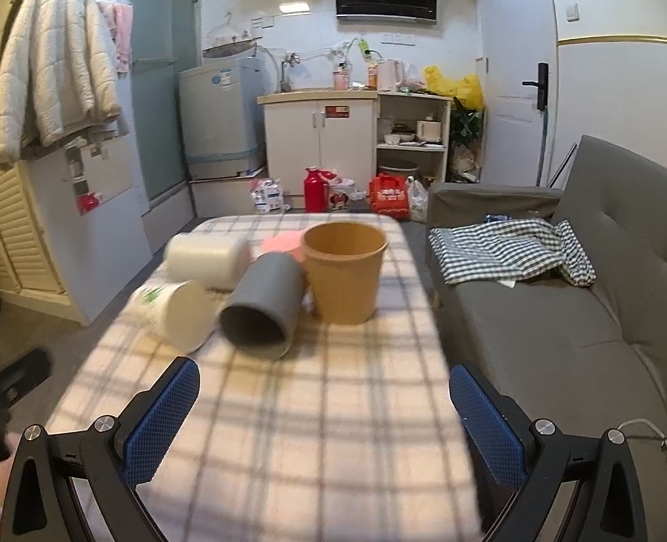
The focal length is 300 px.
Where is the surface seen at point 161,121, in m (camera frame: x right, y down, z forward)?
(-1.077, -0.953, 1.500)

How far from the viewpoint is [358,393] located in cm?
24.6

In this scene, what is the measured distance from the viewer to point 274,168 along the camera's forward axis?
1.91 metres

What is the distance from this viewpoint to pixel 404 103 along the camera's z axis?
1.81 meters

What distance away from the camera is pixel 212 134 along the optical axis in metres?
1.71

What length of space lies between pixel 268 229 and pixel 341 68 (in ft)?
5.59

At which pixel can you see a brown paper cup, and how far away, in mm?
(345,271), 277 mm

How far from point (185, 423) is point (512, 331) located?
0.64m

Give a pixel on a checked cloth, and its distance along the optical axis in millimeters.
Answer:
(511, 249), 786 millimeters

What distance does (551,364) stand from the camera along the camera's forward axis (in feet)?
1.58

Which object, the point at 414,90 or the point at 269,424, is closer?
the point at 269,424

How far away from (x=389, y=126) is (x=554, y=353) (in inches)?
69.25

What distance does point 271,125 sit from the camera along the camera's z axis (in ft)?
5.78

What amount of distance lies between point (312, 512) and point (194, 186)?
2153 millimetres

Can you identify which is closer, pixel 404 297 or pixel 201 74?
pixel 404 297

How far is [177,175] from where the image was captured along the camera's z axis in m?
1.79

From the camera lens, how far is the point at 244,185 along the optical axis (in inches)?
74.34

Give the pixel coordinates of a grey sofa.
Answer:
(594, 327)

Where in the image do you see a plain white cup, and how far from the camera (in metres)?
(204, 256), 0.340 metres

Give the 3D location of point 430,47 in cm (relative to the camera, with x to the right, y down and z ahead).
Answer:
(72.4, -165.2, 168.5)

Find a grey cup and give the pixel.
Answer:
[265, 305]
